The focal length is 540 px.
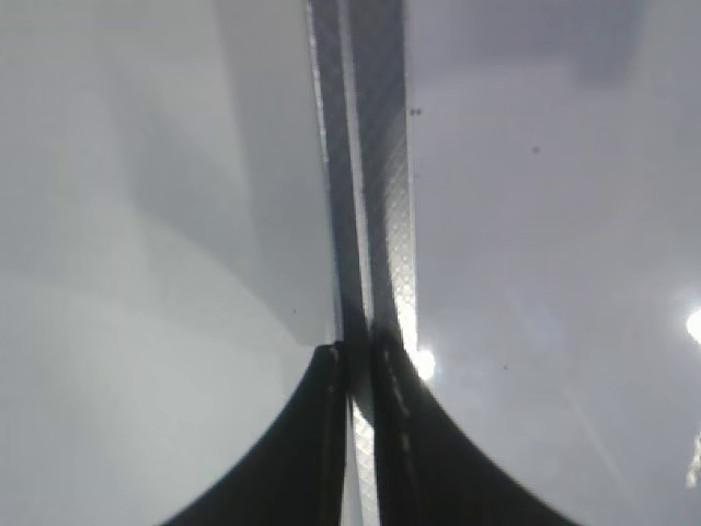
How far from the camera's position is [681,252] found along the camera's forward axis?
115 millimetres

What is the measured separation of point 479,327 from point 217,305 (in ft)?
0.19

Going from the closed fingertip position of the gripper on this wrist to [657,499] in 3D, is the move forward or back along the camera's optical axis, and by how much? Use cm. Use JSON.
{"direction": "forward", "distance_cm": 3.1}

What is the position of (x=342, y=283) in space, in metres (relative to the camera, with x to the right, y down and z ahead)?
(-0.002, 0.008, 0.109)

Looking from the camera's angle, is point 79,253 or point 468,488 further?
point 79,253

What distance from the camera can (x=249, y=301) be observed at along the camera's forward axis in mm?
116

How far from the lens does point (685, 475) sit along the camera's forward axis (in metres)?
0.15

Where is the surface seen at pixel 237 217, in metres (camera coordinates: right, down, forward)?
(-0.023, -0.005, 0.107)

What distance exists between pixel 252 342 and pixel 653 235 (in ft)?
0.29

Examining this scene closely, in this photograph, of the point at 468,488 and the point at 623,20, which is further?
the point at 623,20

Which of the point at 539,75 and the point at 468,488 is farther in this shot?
the point at 539,75

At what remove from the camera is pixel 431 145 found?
3.93 inches

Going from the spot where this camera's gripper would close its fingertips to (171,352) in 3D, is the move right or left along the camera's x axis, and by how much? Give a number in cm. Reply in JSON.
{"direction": "left", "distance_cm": 4.3}

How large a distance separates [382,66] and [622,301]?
0.246ft

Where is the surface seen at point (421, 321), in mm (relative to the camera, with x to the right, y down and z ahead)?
(15, 17, 116)

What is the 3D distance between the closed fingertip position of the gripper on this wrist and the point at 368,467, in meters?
0.03

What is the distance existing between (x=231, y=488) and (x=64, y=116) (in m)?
0.07

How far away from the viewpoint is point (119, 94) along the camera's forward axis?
0.10 metres

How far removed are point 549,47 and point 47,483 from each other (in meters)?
0.15

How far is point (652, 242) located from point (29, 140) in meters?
0.12

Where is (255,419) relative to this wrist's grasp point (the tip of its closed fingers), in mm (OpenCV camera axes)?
(-26, 7, 11)

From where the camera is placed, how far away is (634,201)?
110mm

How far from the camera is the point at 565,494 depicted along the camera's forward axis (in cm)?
14.6

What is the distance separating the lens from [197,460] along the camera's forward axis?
135 millimetres

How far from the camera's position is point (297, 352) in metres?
0.12
